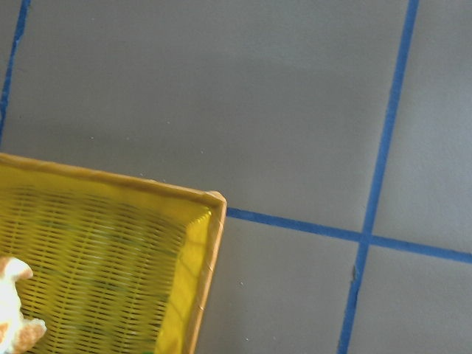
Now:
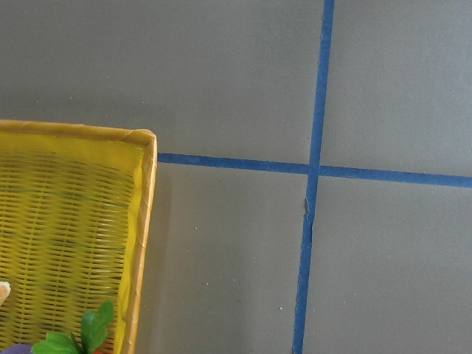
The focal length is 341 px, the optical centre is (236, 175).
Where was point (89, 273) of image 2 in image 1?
[128, 318]
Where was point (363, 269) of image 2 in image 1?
[403, 340]
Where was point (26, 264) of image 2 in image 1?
[64, 303]
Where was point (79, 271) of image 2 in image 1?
[118, 315]
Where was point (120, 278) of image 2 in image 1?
[159, 326]
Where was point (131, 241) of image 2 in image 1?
[183, 297]
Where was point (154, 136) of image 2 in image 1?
[224, 200]
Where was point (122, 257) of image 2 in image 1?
[164, 304]
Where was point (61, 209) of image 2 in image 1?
[107, 250]
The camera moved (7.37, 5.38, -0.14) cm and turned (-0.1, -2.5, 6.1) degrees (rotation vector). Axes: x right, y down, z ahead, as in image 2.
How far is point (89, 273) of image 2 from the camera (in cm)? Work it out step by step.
Match in image 1: (128, 318)
Lens distortion: small
Without the rotation = (128, 318) rotated by (0.1, 2.5, -6.1) degrees = (160, 325)
Shift in x = 160 - 89 = 71 px
Pixels from centre = 160 - 236 = -76 px
Depth = (focal length * move right - pixels from centre * move ahead) / shift = (341 * 7.37 - (-76) * (-0.14)) / 71 = (2513.17 - 10.64) / 71 = 2502.53 / 71 = 35.2 cm
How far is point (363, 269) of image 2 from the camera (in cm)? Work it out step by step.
Match in image 1: (403, 340)
Lens distortion: small
Without the rotation = (403, 340) rotated by (0.1, 2.5, -6.1) degrees = (439, 323)
Shift in x = 439 - 363 = 76 px
Pixels from centre = 439 - 236 = 203 px
Depth = (focal length * move right - pixels from centre * move ahead) / shift = (341 * 7.37 - 203 * (-0.14)) / 76 = (2513.17 - (-28.42)) / 76 = 2541.59 / 76 = 33.4 cm
